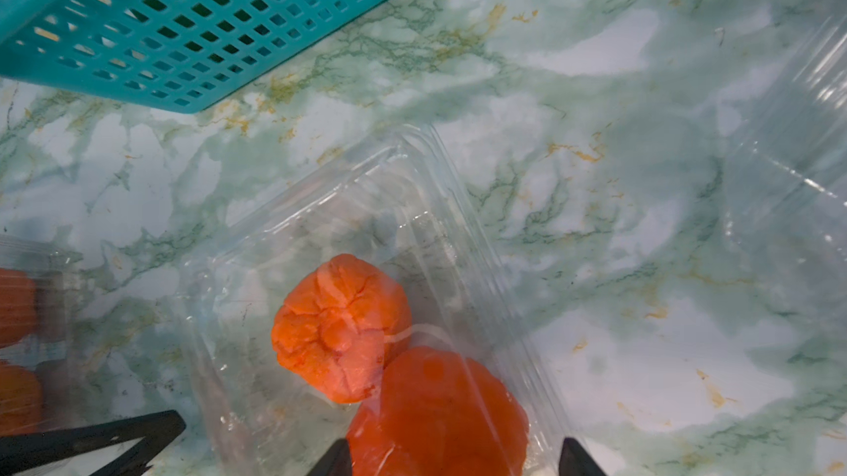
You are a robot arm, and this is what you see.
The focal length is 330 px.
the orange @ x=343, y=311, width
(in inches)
Probably around 2 in.
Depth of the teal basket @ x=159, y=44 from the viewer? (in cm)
Maybe 17 cm.
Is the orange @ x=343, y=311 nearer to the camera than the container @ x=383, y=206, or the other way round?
Looks like the orange.
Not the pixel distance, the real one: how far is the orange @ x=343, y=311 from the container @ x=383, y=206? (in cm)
Estimated: 7 cm.
